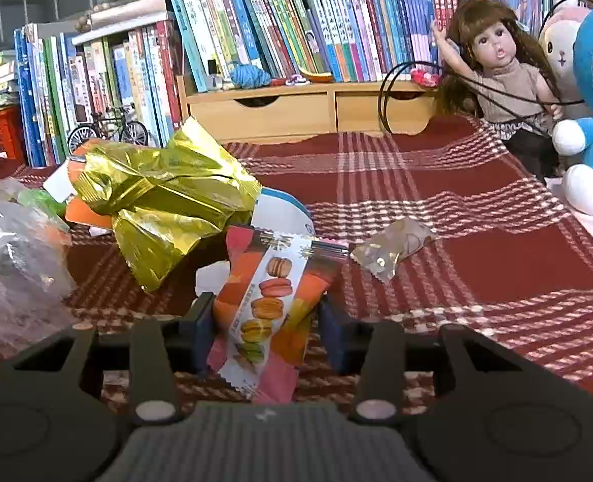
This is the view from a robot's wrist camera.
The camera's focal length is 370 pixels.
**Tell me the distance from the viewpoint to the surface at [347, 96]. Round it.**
0.58 meters.

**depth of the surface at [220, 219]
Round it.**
0.26 meters.

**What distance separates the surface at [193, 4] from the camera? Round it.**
0.56 meters.

